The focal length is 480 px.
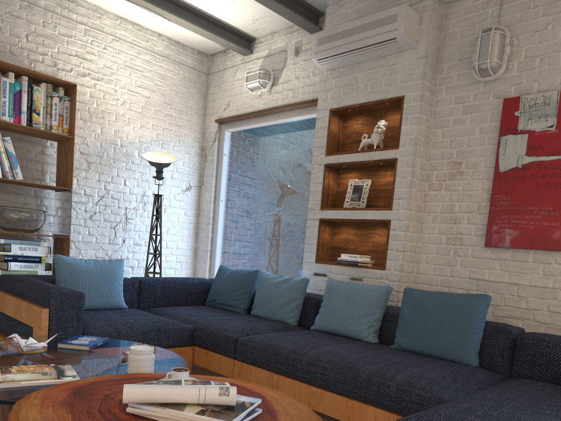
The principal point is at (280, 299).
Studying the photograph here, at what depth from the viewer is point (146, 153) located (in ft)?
15.0

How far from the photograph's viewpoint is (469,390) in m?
2.34

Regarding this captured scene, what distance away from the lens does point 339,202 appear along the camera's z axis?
4032 millimetres

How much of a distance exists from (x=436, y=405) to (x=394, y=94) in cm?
237

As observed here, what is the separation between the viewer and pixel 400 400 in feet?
7.36

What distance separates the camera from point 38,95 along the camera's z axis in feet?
12.4

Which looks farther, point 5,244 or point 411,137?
point 5,244

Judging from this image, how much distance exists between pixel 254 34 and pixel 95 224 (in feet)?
7.92

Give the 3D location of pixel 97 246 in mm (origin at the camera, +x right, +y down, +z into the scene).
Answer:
(-1784, -518, 4651)

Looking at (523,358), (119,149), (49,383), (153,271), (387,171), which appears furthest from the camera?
(153,271)

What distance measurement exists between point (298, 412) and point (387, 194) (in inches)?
101

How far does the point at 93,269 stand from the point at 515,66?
10.4 ft

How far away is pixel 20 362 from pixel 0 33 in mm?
3261

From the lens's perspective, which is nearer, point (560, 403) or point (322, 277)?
point (560, 403)

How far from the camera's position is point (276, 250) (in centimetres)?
470

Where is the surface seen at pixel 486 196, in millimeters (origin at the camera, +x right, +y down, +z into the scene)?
(1375, -687, 3183)

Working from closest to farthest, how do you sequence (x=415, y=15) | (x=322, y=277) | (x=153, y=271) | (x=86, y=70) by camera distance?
(x=415, y=15)
(x=322, y=277)
(x=86, y=70)
(x=153, y=271)

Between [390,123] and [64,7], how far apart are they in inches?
119

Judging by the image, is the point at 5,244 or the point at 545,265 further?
the point at 5,244

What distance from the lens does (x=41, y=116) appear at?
383 cm

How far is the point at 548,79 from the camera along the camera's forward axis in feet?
9.57

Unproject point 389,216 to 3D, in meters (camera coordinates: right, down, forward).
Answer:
(0.80, -0.61, 3.50)

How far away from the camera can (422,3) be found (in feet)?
10.8
